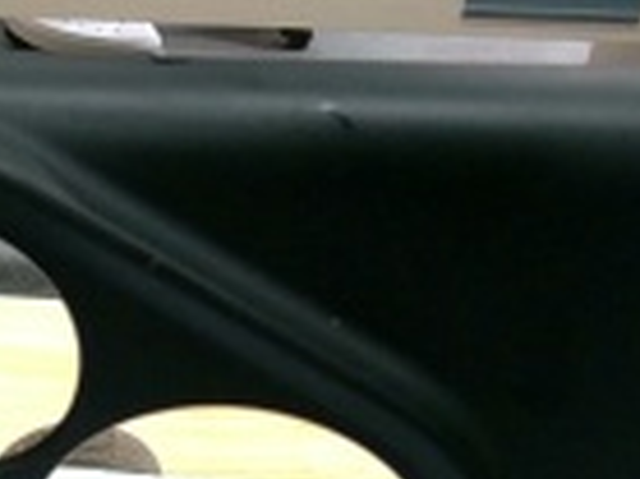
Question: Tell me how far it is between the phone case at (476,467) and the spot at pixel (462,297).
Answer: 0.013 metres

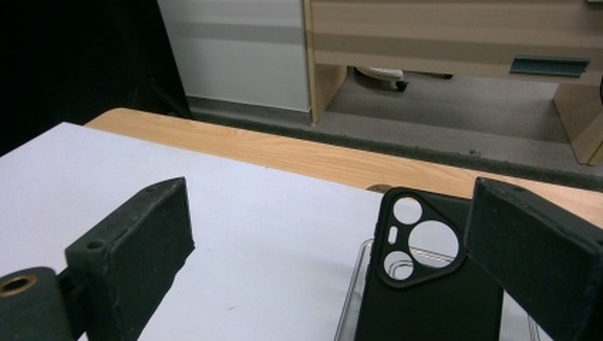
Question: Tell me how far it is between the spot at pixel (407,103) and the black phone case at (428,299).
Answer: 1.690 metres

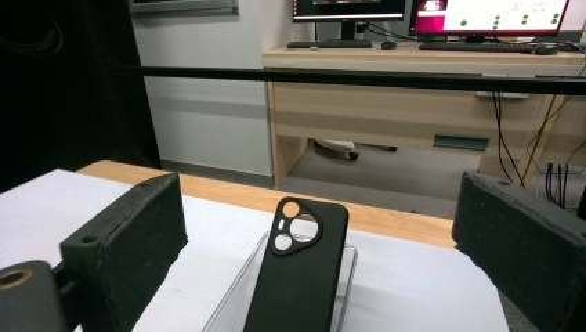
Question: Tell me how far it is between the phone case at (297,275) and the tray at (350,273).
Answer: 0.049 metres

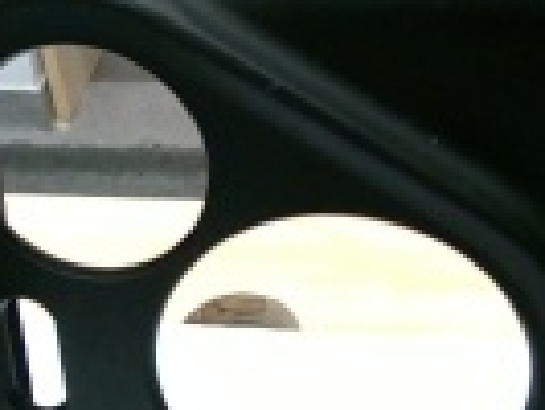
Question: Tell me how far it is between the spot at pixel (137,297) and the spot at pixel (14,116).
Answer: 1.586 metres

